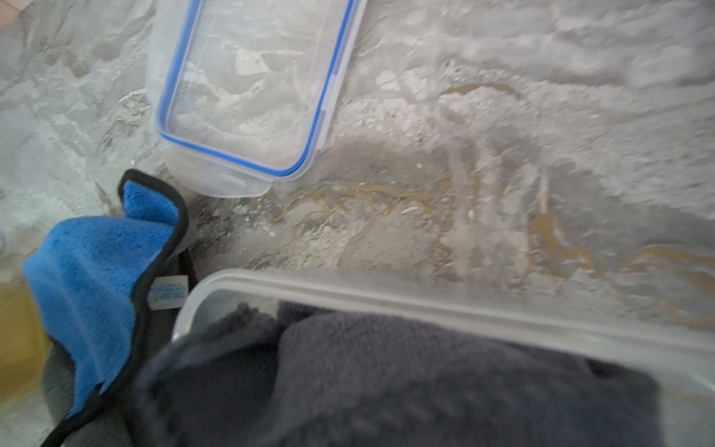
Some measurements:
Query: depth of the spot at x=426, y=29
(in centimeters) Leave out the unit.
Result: 15.4
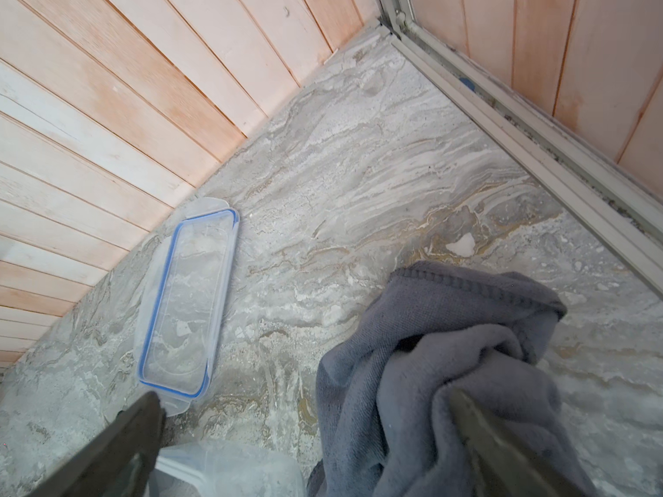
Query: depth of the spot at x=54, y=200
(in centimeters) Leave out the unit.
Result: 46.3
